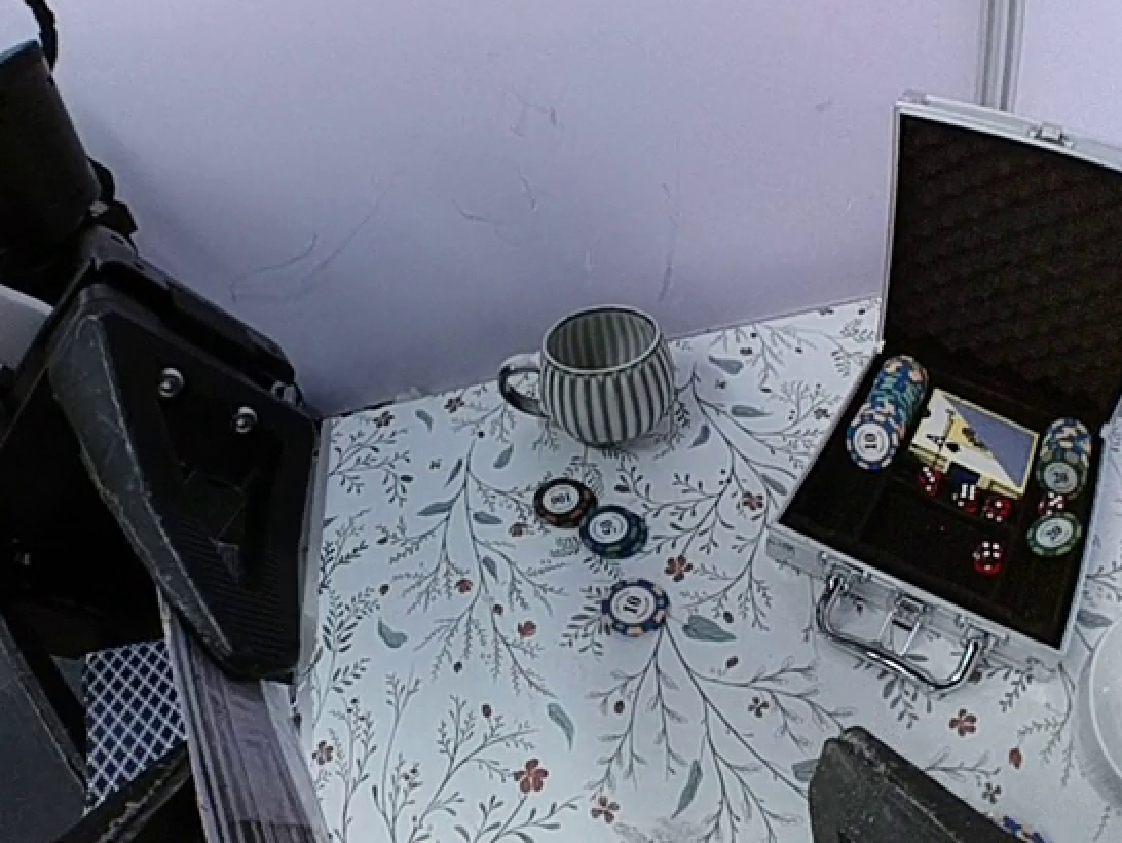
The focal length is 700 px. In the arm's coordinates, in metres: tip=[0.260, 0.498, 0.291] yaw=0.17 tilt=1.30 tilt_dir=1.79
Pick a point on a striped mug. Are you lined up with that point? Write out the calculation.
Striped mug: pixel (584, 373)
Going straight down, the gripper lands: below the picture
Error right in the picture: about 0.016 m
Error up in the picture: about 0.346 m
Picture right, in the arm's axes = (cos(yaw), sin(yaw)) = (cos(0.17), sin(0.17)) = (0.986, 0.169)
Picture up, in the arm's axes = (-sin(yaw), cos(yaw)) = (-0.169, 0.986)
Move = error right * picture right + error up * picture up = 0.016 * (0.986, 0.169) + 0.346 * (-0.169, 0.986) = (-0.043, 0.344) m
New position = tip + move = (0.260, 0.498) + (-0.043, 0.344) = (0.217, 0.842) m
Distance to move = sqrt((-0.043)^2 + 0.344^2) = 0.347 m
Lined up (within 0.02 m)? 0.347 >= 0.02, so no
